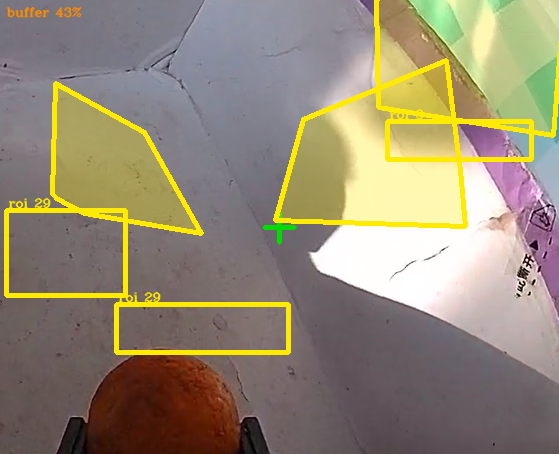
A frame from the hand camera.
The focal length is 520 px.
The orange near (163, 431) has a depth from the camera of 3.7 in.
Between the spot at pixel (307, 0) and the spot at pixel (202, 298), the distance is 5.1 in.
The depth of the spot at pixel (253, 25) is 8.5 in.
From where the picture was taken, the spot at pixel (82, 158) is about 8.2 in away.
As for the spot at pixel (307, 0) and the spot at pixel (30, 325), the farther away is the spot at pixel (307, 0).
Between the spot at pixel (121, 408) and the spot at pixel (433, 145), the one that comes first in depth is the spot at pixel (121, 408).
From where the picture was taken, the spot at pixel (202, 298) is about 8.0 in away.
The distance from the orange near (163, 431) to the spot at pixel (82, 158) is 5.8 in.
